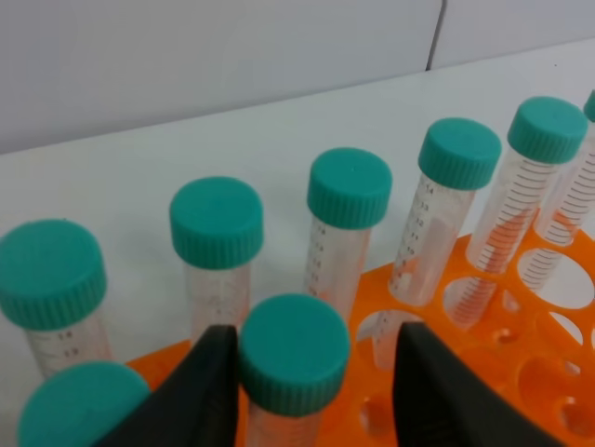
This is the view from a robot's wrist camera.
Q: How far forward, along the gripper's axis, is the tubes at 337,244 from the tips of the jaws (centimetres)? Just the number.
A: 4
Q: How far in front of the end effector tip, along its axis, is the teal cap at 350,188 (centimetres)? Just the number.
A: 3
